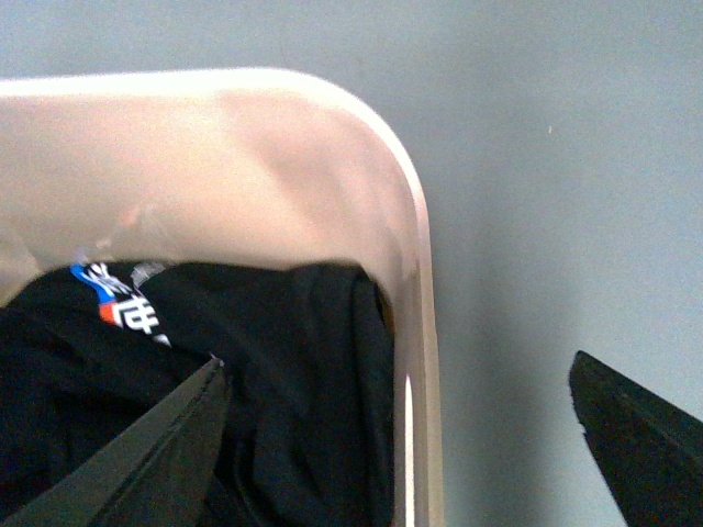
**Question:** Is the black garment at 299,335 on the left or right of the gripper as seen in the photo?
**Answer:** Left

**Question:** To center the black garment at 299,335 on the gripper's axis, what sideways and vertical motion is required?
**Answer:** Left 39 millimeters, down 92 millimeters

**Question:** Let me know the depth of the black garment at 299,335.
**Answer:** 256 millimeters

